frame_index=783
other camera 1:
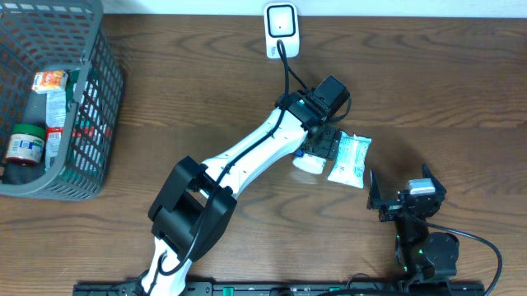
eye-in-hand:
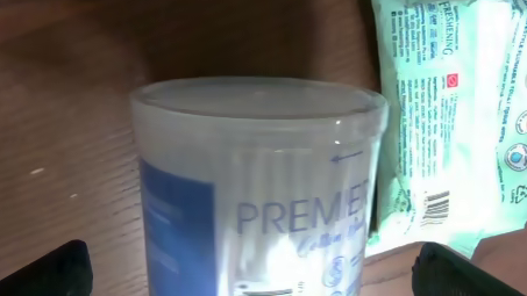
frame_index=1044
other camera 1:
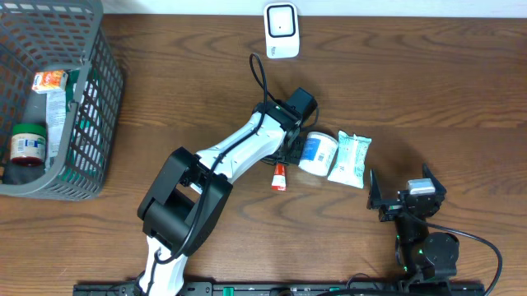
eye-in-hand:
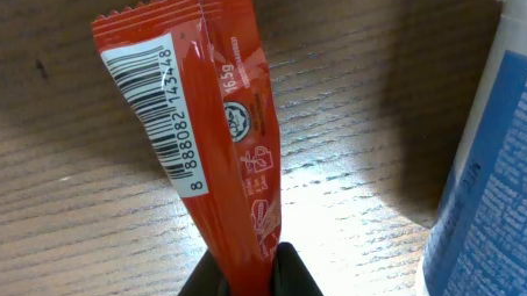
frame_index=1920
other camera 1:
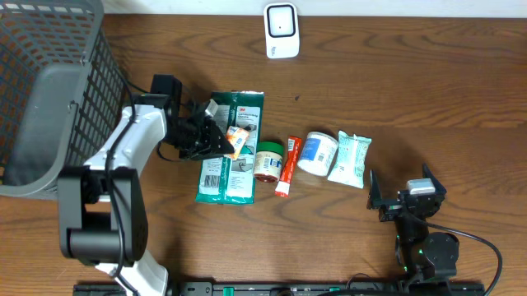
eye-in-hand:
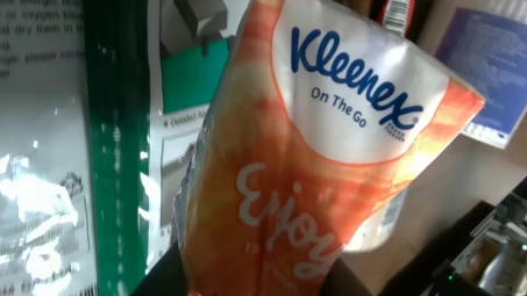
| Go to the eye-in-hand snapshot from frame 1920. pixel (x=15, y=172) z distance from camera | 10.3 centimeters |
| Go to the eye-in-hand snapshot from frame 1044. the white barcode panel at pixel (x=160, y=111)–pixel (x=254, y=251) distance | 3.5 centimeters |
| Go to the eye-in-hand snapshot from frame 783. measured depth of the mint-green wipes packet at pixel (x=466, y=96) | 14.5 centimeters |
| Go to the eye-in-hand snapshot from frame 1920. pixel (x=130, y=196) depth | 13.2 centimeters |
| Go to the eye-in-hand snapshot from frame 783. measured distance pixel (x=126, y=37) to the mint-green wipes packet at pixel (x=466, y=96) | 13.4 centimeters |
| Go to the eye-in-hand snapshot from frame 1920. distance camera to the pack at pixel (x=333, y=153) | 7.3 centimeters |
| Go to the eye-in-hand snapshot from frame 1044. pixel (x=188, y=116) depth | 7.4 centimeters |
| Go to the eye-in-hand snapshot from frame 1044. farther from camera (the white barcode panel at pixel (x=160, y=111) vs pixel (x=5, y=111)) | Pixel (x=5, y=111) |
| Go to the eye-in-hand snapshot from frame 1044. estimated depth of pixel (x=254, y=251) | 8.1 centimeters |
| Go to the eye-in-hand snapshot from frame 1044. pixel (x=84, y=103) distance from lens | 9.8 centimeters |
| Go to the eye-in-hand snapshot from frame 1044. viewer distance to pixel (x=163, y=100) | 7.3 centimeters |
